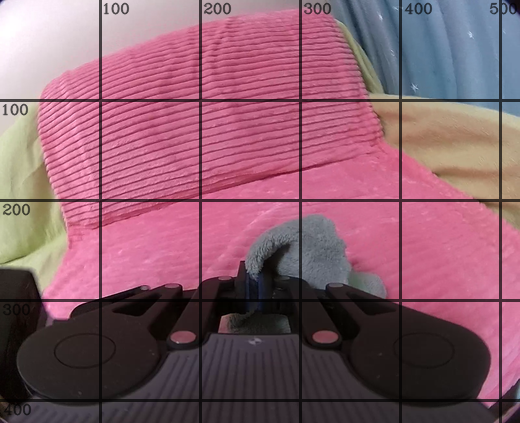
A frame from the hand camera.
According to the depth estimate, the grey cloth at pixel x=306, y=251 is 5 in from the camera.
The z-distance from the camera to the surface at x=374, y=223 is 12 in.
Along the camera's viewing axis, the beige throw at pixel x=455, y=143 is 12 in out.
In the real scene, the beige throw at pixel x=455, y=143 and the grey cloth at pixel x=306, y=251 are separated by 16 in, point to point.
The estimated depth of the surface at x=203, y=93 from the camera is 19 in.
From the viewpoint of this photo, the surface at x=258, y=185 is 20 in away.
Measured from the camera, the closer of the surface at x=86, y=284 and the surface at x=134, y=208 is the surface at x=86, y=284.
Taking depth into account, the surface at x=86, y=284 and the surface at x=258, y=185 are 16 in apart.
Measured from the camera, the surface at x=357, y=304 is 3 in away.
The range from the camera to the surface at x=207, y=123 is 19 in.
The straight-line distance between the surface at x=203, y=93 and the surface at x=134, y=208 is 12 in.
